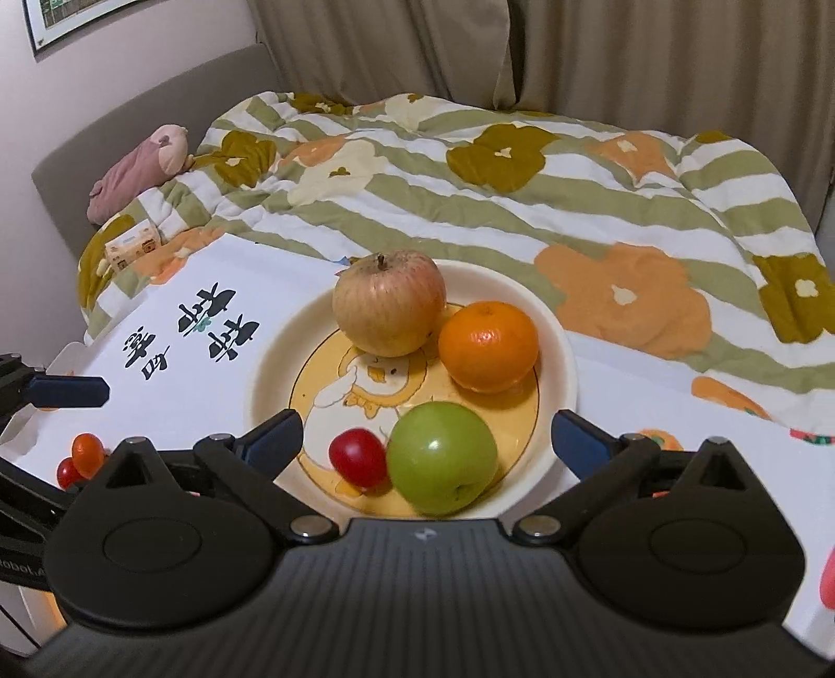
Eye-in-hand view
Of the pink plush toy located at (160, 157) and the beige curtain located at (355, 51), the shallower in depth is the pink plush toy.
